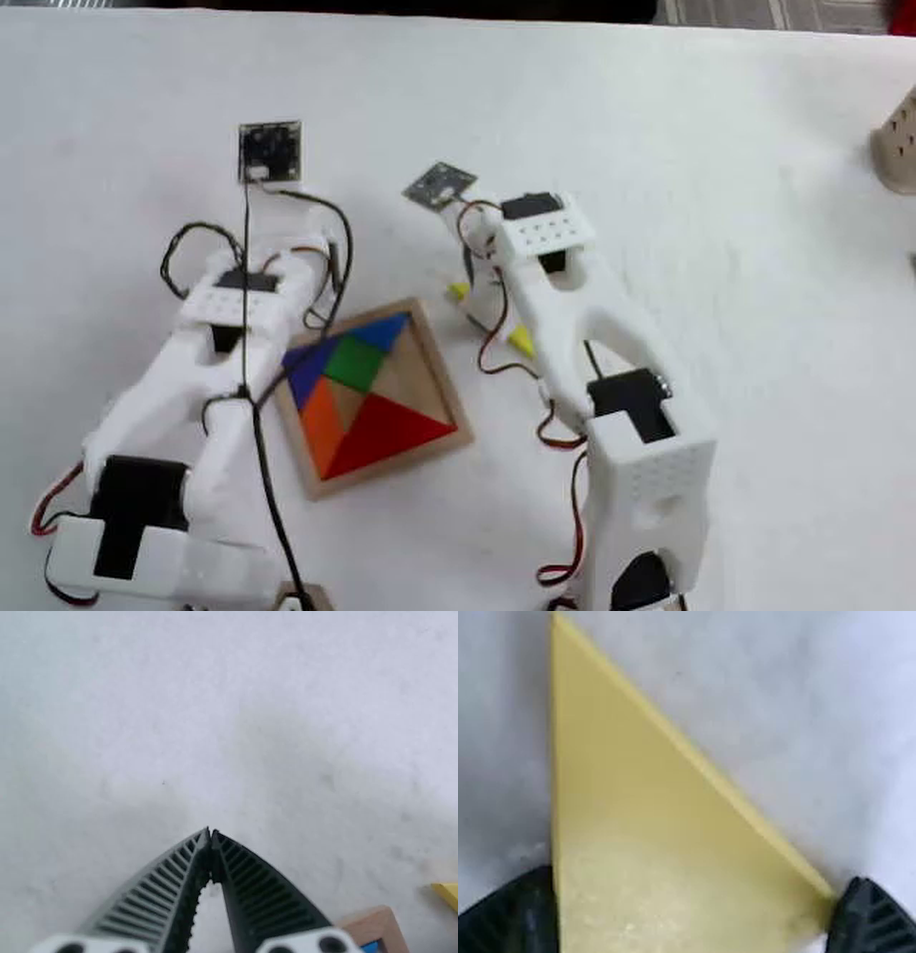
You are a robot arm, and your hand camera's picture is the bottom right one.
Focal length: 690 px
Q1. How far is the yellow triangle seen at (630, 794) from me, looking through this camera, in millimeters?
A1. Around 116 mm

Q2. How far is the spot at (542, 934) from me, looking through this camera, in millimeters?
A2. Around 116 mm

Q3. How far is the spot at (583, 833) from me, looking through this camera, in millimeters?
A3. Around 117 mm

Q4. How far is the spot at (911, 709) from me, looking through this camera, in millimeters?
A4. Around 126 mm

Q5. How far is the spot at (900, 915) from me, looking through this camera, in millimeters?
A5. Around 115 mm

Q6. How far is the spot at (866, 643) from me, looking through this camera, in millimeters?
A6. Around 120 mm

